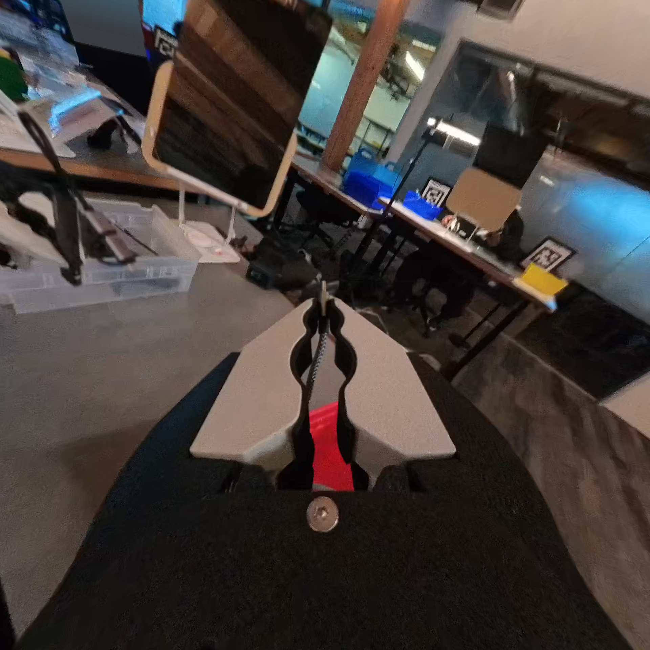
From where the camera stands, is the spot at (277,114) or the spot at (528,462) closer?
Answer: The spot at (277,114)
How far into the scene is the spot at (430,284), counting from the camera? A rough figure will do.
Answer: 2.1 m
In this picture, how far from the camera is the spot at (309,220)? A rough figure will do.
Answer: 3.0 m
Camera-to-spot at (586,469) range? A rough figure will do.
Answer: 2.0 m
Estimate the camera's range to the spot at (412,35). A rough figure will do.
Answer: 3.4 m
Depth to the spot at (618,542), please. A rough figure will do.
Answer: 1.6 m
Tell me how far it is between the spot at (430,284) and the spot at (309,220). A rough figure will do.
Answer: 1.6 m
